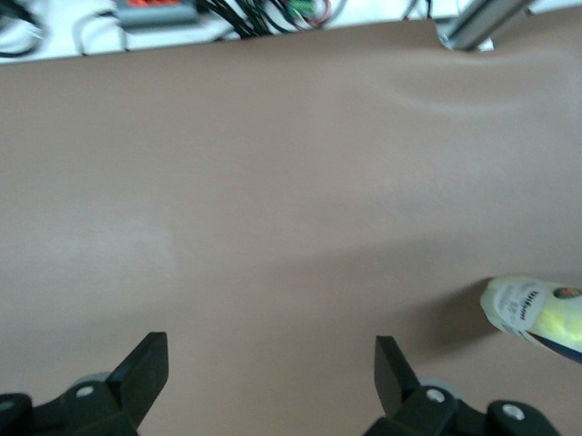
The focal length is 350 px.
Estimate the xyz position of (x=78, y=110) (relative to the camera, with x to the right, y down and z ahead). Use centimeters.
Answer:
(-26.3, -13.6, 42.7)

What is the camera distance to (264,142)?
447mm

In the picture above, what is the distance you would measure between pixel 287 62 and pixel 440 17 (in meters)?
0.214

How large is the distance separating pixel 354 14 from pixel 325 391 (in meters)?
0.494

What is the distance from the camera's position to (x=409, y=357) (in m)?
0.462

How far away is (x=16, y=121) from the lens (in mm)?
420

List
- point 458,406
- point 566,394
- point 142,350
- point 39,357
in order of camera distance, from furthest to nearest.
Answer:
point 566,394
point 39,357
point 142,350
point 458,406

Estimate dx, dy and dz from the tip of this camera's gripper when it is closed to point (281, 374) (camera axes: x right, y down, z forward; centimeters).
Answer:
(-0.5, 13.3, 28.3)

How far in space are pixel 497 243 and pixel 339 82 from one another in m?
0.304

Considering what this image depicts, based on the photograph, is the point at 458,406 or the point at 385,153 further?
the point at 385,153

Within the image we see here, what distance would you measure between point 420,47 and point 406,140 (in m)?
0.124

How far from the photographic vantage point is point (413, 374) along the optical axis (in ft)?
0.389

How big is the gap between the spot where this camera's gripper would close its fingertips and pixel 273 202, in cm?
29.7

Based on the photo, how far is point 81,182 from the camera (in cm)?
42.7

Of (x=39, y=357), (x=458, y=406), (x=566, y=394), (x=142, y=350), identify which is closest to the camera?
(x=458, y=406)

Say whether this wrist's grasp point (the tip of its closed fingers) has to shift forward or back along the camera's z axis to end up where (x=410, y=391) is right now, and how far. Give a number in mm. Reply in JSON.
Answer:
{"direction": "back", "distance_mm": 52}

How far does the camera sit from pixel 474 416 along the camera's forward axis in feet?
0.335

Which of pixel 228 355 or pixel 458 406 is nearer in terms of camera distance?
pixel 458 406

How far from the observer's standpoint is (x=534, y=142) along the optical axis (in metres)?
0.480

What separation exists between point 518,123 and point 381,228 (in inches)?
9.52

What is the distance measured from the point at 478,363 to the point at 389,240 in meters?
0.209

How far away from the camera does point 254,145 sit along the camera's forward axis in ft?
1.462

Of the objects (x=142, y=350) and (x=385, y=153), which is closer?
(x=142, y=350)

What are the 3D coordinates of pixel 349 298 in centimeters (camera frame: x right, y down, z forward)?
(7.2, 9.9, 45.6)

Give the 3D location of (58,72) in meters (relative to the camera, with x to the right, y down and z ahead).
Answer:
(-0.286, -0.183, 0.425)

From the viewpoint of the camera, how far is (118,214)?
0.430m

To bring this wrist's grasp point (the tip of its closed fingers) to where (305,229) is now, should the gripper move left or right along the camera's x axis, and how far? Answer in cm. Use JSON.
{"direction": "right", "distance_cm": 2.5}
